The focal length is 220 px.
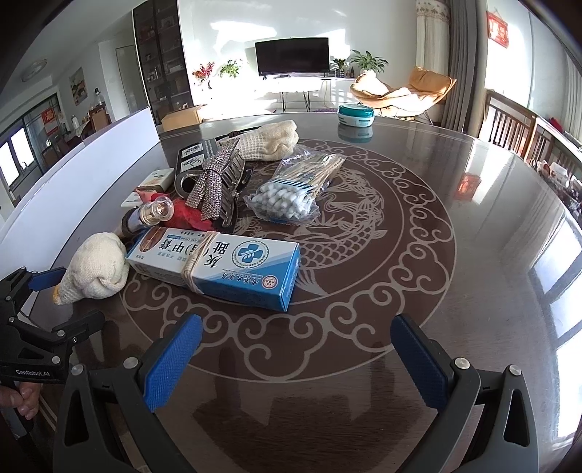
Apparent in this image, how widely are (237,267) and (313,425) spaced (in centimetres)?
10.5

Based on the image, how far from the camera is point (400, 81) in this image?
1860mm

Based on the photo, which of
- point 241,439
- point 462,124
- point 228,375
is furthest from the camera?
point 462,124

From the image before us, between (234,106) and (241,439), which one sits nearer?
(241,439)

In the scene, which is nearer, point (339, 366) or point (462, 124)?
point (339, 366)

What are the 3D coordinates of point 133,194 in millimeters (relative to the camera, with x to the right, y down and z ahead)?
(-210, -73, 231)

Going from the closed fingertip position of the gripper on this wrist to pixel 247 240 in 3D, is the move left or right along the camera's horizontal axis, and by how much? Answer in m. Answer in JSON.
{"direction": "left", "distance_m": 0.034}

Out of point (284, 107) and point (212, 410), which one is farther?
point (284, 107)

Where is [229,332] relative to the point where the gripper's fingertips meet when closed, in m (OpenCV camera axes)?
(-0.043, 0.016, 0.005)

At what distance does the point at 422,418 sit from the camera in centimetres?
8.7

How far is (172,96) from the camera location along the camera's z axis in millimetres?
2251

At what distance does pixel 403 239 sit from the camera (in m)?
0.178

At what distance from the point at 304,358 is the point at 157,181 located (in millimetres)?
267

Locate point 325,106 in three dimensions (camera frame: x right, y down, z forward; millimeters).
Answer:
(346, -1656, 2190)

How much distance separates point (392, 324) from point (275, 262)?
3.03 inches

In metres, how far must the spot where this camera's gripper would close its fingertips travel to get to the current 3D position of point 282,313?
0.017

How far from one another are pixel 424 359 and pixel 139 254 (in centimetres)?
20.1

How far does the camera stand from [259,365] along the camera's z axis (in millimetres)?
120

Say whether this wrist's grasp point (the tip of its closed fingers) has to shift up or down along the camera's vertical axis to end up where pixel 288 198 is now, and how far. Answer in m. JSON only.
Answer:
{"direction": "up", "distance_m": 0.080}

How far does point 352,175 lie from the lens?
0.814 ft

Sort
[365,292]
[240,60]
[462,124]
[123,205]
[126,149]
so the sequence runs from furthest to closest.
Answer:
[240,60]
[462,124]
[126,149]
[123,205]
[365,292]

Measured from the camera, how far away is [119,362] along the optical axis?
4.48 inches

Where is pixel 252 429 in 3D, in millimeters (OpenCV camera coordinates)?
(-23, 99, 93)

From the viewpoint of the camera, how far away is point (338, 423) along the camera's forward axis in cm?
9.4

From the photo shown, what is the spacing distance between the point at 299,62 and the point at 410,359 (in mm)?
2922

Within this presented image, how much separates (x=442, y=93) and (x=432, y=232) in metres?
1.967

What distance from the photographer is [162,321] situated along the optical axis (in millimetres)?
139
